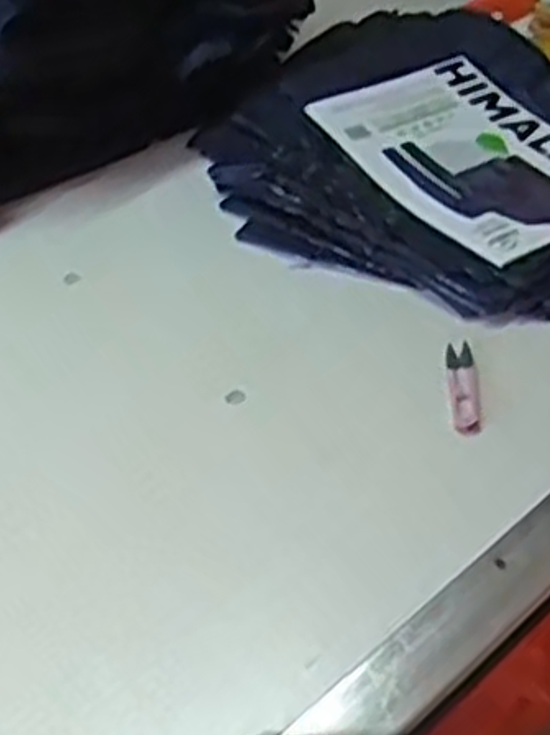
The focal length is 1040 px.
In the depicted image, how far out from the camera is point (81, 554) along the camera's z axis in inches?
28.47

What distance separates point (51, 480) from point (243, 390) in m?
0.161

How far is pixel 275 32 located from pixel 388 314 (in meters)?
0.386

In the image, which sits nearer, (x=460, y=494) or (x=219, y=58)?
(x=460, y=494)

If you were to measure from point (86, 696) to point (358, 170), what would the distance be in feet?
1.843

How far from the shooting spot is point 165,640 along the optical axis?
666mm

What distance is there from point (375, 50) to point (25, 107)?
15.34 inches

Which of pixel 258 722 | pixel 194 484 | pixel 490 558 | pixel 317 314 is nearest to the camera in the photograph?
pixel 258 722

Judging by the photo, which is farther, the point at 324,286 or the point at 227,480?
the point at 324,286

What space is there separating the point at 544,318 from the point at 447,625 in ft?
1.035

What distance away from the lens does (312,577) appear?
0.703m

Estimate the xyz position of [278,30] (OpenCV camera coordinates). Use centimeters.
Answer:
(0.5, -34.7, 110.7)

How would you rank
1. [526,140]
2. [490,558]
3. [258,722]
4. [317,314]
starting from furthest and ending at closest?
[526,140]
[317,314]
[490,558]
[258,722]

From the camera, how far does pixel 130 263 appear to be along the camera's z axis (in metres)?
0.960

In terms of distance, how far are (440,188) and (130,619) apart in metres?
0.510

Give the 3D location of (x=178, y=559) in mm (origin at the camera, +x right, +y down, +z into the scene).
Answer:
(-66, 133, 719)

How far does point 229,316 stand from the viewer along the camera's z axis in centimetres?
88.6

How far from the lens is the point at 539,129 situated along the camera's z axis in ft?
3.452

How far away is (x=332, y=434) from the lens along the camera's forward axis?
0.802m

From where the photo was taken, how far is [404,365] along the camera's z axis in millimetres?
836

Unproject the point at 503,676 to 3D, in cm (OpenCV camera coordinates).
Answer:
(32.8, 44.5, 145.1)

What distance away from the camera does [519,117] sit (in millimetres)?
1058
